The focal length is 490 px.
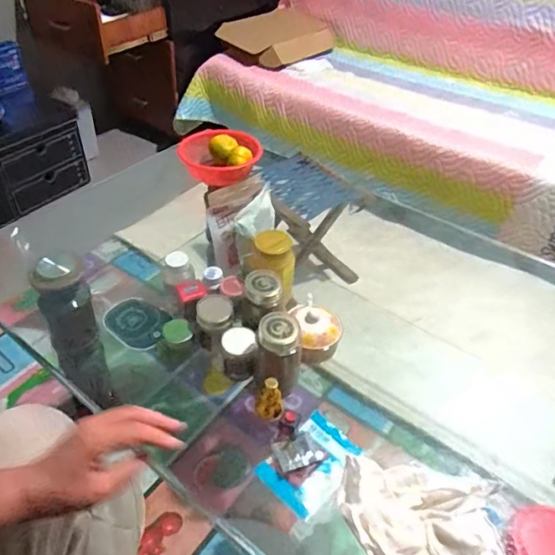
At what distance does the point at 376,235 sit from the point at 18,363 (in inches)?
44.02

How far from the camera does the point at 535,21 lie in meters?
1.500

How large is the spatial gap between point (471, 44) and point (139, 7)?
1086 mm

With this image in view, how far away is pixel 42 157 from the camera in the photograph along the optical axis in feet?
5.020

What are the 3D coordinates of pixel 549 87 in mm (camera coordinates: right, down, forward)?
(828, -583, 1555)

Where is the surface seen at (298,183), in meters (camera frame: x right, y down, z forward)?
(0.052, -0.246, 1.277)

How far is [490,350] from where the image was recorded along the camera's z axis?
143.3 centimetres

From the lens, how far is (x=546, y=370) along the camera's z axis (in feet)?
4.467

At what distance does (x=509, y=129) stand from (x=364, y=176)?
0.425m

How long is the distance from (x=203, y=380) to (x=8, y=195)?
95.3 centimetres

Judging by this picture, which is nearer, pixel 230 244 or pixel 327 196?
pixel 230 244

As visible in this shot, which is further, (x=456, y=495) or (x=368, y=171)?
(x=368, y=171)

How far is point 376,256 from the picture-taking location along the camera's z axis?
158.0 cm

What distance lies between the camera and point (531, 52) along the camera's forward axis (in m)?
1.544

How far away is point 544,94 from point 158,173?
1.238 m

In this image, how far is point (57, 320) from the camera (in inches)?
32.29

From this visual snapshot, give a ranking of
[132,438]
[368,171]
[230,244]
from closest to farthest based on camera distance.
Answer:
1. [132,438]
2. [230,244]
3. [368,171]

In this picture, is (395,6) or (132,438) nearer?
(132,438)

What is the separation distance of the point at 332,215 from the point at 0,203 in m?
1.091

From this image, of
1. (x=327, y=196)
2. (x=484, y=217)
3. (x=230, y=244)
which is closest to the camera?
(x=230, y=244)

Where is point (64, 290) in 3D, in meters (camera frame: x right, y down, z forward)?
(-0.355, 0.021, 0.794)

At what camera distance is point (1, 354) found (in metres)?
1.190

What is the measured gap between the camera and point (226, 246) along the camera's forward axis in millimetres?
1056
